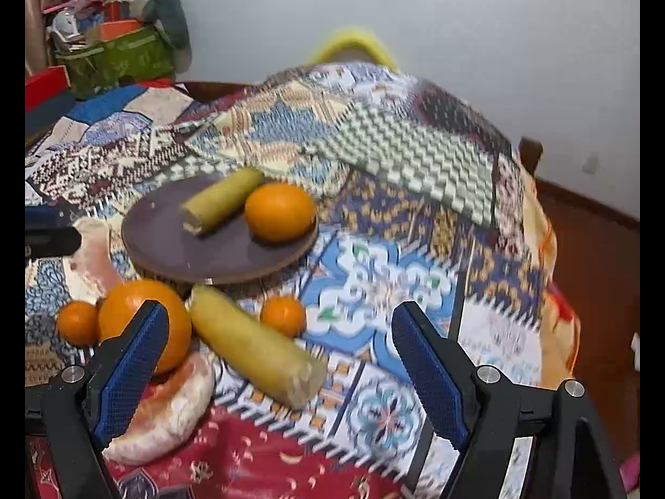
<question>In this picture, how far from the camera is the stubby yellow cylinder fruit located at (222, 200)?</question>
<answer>Somewhere near 30.8 cm.</answer>
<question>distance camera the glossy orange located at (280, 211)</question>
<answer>It's about 28.5 cm away.</answer>
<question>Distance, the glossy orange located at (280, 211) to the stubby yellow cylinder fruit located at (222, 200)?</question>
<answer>Just about 6.7 cm.</answer>
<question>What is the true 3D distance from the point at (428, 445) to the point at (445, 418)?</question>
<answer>Looks like 16.3 cm.</answer>
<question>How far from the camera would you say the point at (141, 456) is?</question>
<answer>Its depth is about 14.0 cm.</answer>
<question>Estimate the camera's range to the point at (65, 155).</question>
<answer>The camera is 39.0 cm from the point at (65, 155).</answer>
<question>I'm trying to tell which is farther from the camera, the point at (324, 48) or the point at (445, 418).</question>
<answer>The farther one is the point at (324, 48).</answer>
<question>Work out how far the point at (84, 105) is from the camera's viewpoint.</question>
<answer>Around 77.6 cm.</answer>
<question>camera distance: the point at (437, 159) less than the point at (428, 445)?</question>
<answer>no</answer>
